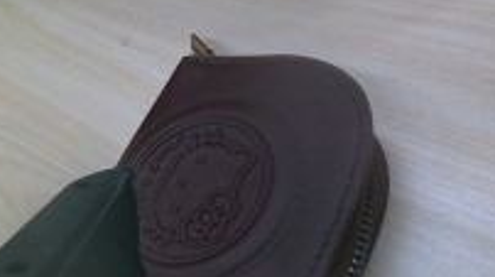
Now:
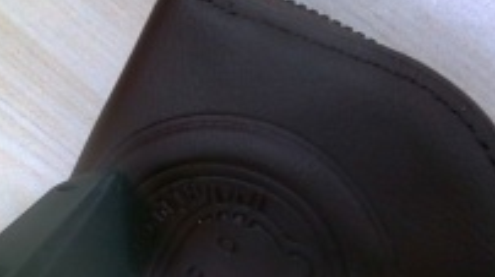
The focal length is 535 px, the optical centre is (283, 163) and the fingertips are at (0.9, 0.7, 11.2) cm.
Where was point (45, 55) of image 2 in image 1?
[112, 144]
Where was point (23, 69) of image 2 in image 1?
[99, 155]
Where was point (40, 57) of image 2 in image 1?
[109, 146]
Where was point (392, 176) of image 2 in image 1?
[291, 100]
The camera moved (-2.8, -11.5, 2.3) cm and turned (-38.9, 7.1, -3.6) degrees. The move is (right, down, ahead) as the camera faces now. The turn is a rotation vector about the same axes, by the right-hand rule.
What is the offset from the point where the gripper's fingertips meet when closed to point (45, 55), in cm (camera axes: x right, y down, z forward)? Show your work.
Same point in image 1: (112, 144)
Lens distortion: small
Without the rotation = (112, 144) rotated by (38.9, -7.1, 3.6) degrees = (-25, -339)
Shift in y = -339 − 55 = -394 px
Pixels from centre = -339 − 163 = -502 px
Depth = (focal length × move down − pixels from centre × move ahead) / shift = (535 × (-11.5) − (-502) × 2.3) / (-394) = (-6152.5 − (-1154.6)) / (-394) = -4997.9 / (-394) = 12.7 cm
Right of the camera = (x − centre x) × depth / focal length = (45 − 283) × 12.7 / 535 = -5.6 cm
Down from the camera = (y − centre y) × depth / focal length = (55 − 163) × 12.7 / 535 = -2.6 cm
From the fingertips = (right, down, depth) − fingertips = (-5.6, -2.6, 12.7) − (0.9, 0.7, 11.2) = (-6.5, -3.3, 1.5) cm
Between the fingers? no
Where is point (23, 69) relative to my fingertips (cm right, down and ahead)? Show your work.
Same point in image 1: (99, 155)
Lens distortion: small
Without the rotation = (99, 155) rotated by (38.9, -7.1, 3.6) degrees = (-41, -321)
Shift in y = -321 − 69 = -390 px
Pixels from centre = -321 − 163 = -484 px
Depth = (focal length × move down − pixels from centre × move ahead) / shift = (535 × (-11.5) − (-484) × 2.3) / (-390) = (-6152.5 − (-1113.2)) / (-390) = -5039.3 / (-390) = 12.9 cm
Right of the camera = (x − centre x) × depth / focal length = (23 − 283) × 12.9 / 535 = -6.3 cm
Down from the camera = (y − centre y) × depth / focal length = (69 − 163) × 12.9 / 535 = -2.3 cm
From the fingertips = (right, down, depth) − fingertips = (-6.3, -2.3, 12.9) − (0.9, 0.7, 11.2) = (-7.2, -3.0, 1.7) cm
Between the fingers? no
